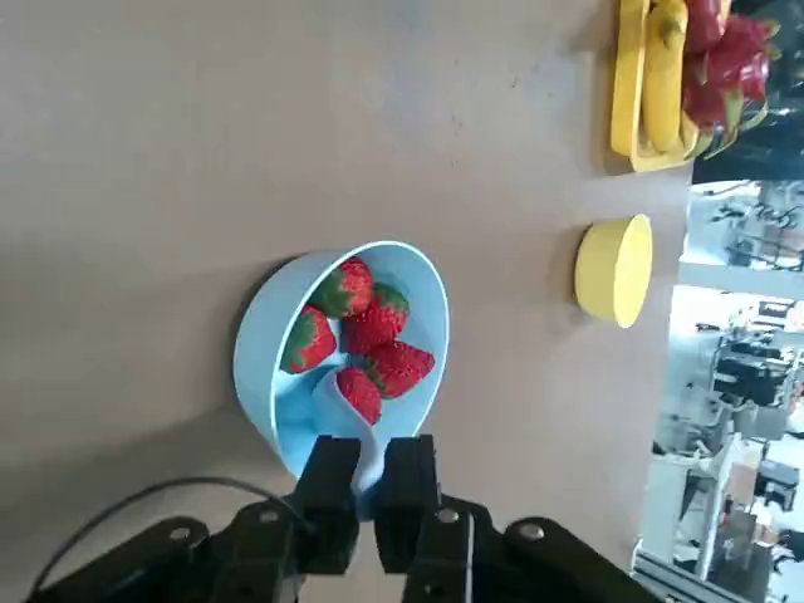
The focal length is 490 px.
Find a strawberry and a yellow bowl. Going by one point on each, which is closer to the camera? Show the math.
Strawberry: pixel (310, 339), depth ≈ 21.8 cm
Yellow bowl: pixel (616, 254), depth ≈ 45.8 cm
Comparison: 21.8 < 45.8
Answer: strawberry
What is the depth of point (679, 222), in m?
0.79
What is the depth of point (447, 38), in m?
0.30
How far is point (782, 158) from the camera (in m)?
1.23
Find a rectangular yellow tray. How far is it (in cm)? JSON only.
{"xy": [630, 141], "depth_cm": 48.6}
